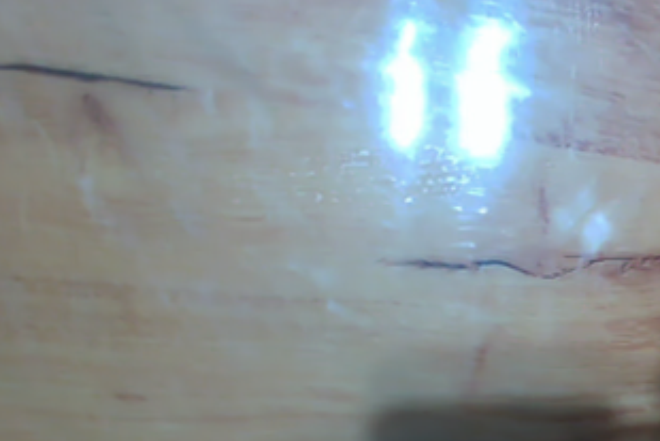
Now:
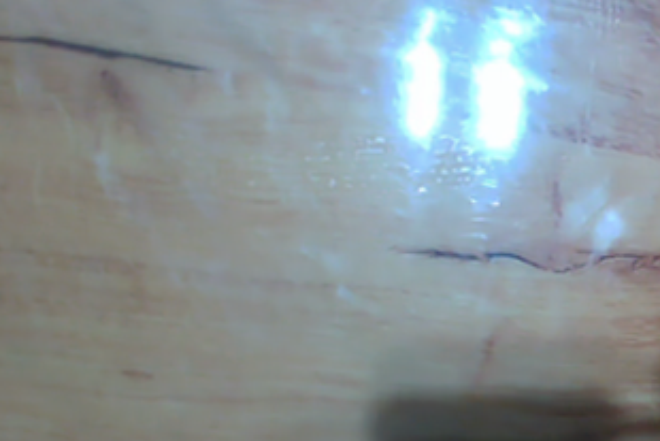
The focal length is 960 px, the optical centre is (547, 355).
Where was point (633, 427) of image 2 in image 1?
[628, 429]
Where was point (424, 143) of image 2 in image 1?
[409, 154]
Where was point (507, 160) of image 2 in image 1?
[493, 168]
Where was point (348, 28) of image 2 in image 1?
[327, 43]
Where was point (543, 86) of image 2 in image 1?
[526, 92]
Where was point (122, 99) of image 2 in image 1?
[104, 122]
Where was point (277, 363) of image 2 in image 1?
[270, 379]
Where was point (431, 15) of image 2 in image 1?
[410, 26]
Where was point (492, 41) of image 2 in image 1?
[472, 49]
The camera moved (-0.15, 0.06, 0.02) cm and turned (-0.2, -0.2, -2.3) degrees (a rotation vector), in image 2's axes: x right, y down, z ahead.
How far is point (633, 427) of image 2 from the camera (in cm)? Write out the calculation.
Same point in image 1: (628, 429)
Lens distortion: small
With the camera's turn undone = (628, 429) rotated by (0.2, 0.2, 2.3) degrees = (628, 429)
Disparity in x = 628 - 633 = -5 px, too small to triangulate
Estimated depth ≈ 42.9 cm
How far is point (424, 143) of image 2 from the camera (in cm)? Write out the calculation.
Same point in image 1: (409, 154)
Lens distortion: small
With the camera's turn undone = (409, 154) rotated by (0.2, 0.2, 2.3) degrees = (421, 145)
Disparity in x = 421 - 424 = -3 px, too small to triangulate
Estimated depth ≈ 40.2 cm
